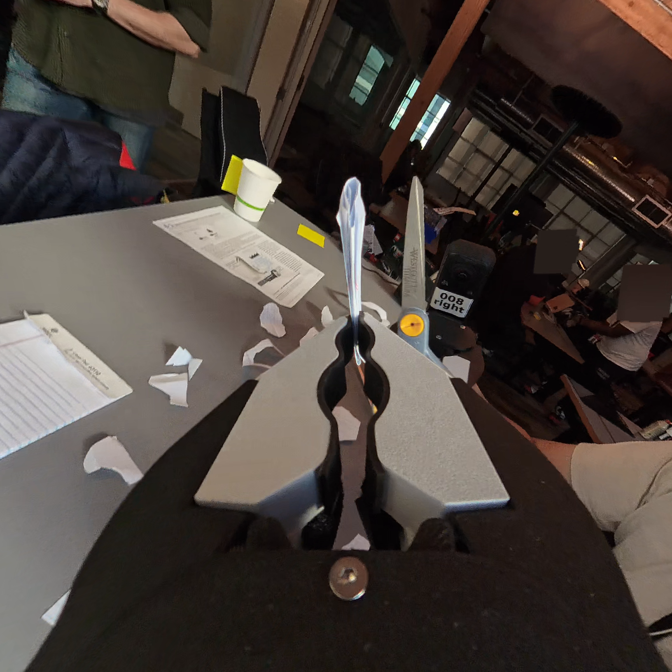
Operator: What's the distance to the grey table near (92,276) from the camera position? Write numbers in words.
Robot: eighteen inches
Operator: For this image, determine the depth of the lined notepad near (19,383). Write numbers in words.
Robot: thirteen inches
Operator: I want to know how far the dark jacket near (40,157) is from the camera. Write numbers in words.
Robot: twenty-nine inches
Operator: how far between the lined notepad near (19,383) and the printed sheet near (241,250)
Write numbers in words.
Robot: eighteen inches
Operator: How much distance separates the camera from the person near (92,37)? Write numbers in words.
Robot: forty-one inches
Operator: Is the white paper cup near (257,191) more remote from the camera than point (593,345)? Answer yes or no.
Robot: no
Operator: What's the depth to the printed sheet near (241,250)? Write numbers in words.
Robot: twenty-seven inches
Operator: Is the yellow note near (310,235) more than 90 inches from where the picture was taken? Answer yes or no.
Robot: no
